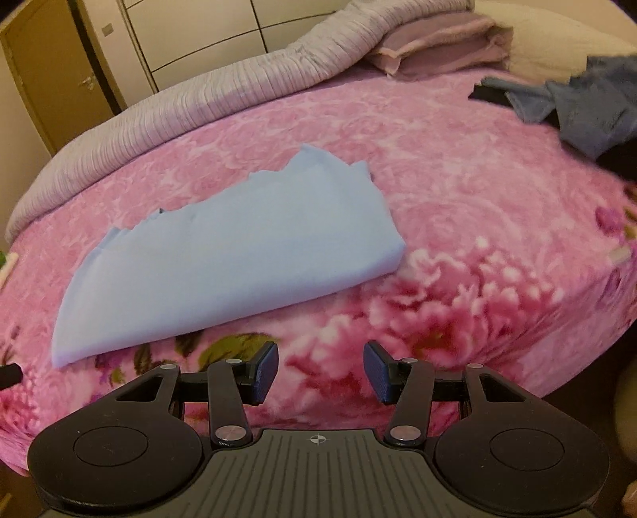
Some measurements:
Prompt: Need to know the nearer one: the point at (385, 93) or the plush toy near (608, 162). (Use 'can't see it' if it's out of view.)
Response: can't see it

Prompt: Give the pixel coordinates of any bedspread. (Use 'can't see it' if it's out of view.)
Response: (458, 191)

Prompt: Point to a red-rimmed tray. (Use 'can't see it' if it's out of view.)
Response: can't see it

